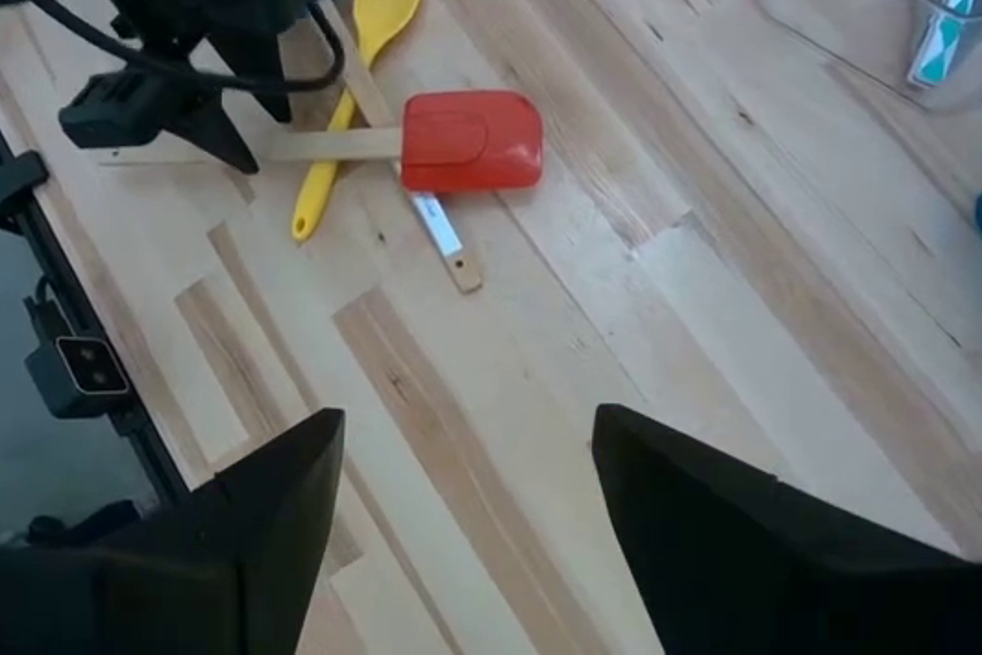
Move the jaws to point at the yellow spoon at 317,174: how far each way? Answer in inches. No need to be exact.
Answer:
Pointing the fingers straight at the yellow spoon at 317,174 calls for a shift of 3 inches to the left and 0 inches up.
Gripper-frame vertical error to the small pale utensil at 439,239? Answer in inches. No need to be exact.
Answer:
The gripper's vertical error to the small pale utensil at 439,239, expressed in its own frame, is 1 inch down.
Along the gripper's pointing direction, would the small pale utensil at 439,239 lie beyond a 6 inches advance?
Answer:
Yes.
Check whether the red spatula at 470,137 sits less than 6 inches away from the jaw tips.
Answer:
No.
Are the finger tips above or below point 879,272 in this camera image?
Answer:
The finger tips appear below point 879,272 in the camera image.
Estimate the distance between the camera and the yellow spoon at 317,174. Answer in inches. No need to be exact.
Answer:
In this image, the depth of the yellow spoon at 317,174 is roughly 15 inches.
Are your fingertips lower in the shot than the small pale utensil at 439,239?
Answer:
Yes.
